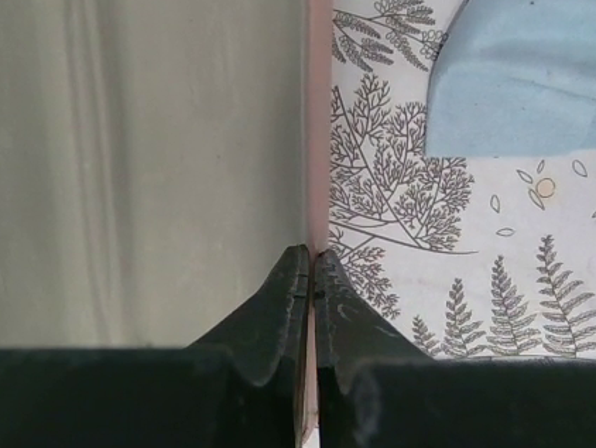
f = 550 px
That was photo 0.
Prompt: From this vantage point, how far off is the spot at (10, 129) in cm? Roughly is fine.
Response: 17 centimeters

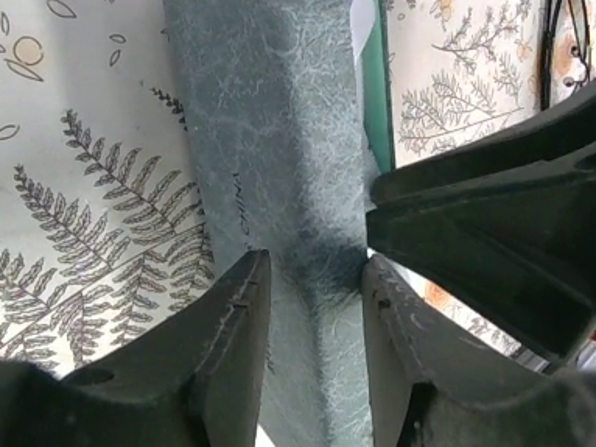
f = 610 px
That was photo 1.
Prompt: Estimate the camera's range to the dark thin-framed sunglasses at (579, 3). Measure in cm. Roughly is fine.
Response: 43 centimeters

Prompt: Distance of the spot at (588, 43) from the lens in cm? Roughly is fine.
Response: 46 centimeters

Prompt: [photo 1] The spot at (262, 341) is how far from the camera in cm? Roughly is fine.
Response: 13 centimeters

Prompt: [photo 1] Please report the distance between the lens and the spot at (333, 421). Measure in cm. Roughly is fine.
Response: 17 centimeters

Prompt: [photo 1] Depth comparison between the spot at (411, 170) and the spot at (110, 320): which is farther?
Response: The spot at (411, 170)

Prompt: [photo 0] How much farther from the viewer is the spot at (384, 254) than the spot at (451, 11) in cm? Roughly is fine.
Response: 3 centimeters

